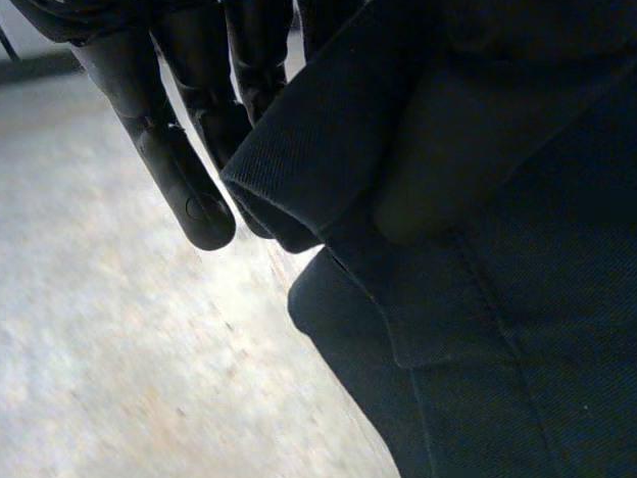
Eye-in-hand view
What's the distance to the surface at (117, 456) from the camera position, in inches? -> about 24.7 inches
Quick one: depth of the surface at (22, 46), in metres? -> about 1.155 metres
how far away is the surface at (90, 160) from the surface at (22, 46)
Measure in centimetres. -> about 50.5 centimetres
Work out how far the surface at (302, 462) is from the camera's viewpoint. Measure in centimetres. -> about 64.3 centimetres
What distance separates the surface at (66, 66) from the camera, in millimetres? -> about 1181 millimetres
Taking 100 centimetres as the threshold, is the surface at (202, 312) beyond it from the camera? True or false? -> false
